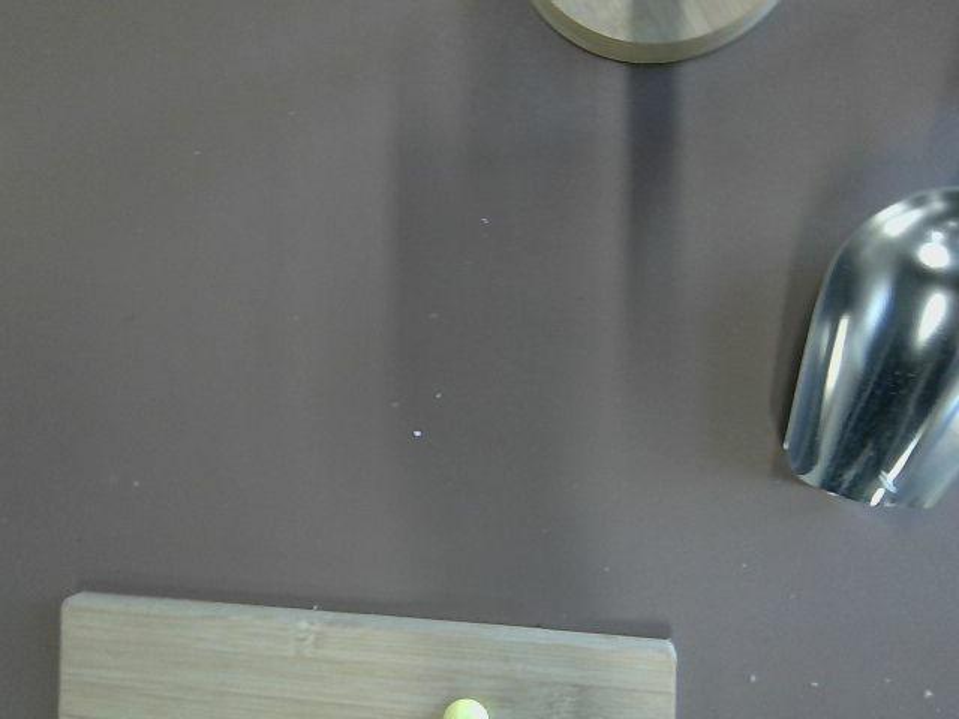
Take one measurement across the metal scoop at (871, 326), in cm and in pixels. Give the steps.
Actual size ≈ 13.0 cm
Endpoints: (871, 219), (871, 504)
Size in pixels = 504 − 219 = 285 px
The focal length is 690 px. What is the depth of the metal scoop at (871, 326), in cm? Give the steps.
Distance from the camera = focal length × actual size ÷ size in pixels = 690 × 13.0 ÷ 285 = 31.5 cm
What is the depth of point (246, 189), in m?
0.385
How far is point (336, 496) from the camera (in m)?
0.376
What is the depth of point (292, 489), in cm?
37.9
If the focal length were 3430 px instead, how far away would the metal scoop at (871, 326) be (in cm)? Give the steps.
Distance from the camera = focal length × actual size ÷ size in pixels = 3430 × 13.0 ÷ 285 = 156.5 cm
